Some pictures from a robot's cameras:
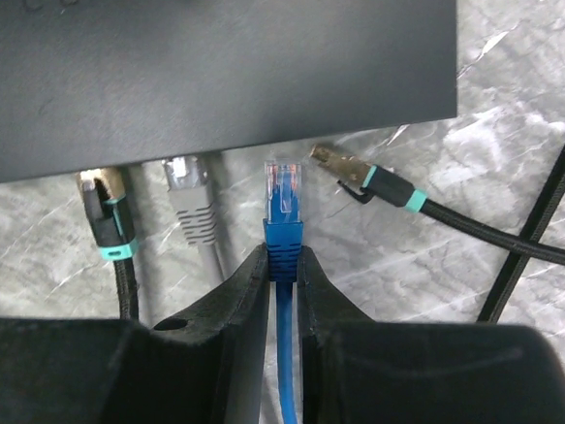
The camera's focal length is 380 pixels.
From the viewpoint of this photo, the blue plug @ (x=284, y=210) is 0.132 m away.
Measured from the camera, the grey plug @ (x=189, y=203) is 0.128 m away.
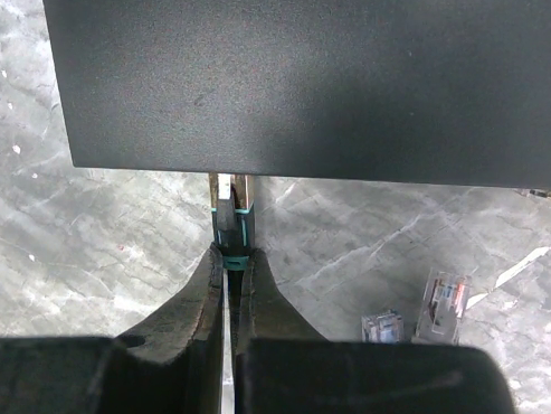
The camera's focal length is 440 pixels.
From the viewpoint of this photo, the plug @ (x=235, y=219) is 0.136 m away.
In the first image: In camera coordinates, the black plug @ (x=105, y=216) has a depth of 0.129 m.
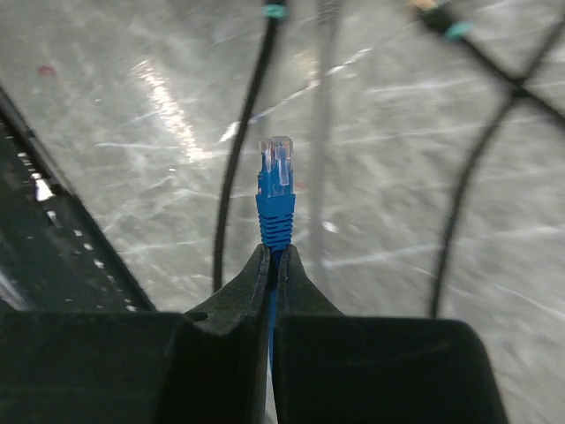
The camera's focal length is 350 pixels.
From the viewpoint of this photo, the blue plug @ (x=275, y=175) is 0.128 m away.
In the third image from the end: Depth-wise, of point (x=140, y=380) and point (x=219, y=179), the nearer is point (x=140, y=380).
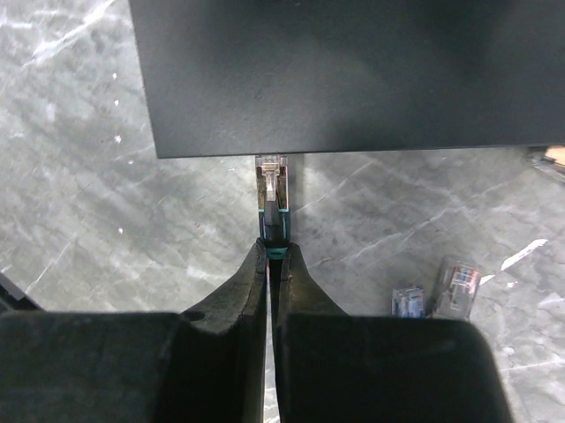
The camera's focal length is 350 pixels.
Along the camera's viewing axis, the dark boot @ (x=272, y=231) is 0.137 m out.
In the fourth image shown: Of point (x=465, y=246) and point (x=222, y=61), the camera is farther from point (x=465, y=246).
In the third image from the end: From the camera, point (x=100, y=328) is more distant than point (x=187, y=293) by 0.075 m.
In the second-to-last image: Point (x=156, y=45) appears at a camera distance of 0.212 m.
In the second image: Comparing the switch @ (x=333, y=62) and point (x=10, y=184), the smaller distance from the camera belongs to the switch @ (x=333, y=62).
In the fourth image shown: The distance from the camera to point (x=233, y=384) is 0.059 m.
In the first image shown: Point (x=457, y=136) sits 0.136 m from the camera.
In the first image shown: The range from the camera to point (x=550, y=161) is 0.139 m.
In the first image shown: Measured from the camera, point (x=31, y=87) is 0.108 m away.
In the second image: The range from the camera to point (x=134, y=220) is 0.154 m.
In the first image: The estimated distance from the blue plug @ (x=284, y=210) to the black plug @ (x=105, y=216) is 0.060 m.
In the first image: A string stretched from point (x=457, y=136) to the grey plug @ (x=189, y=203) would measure 0.098 m.
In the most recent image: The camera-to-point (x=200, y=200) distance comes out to 0.152 m.
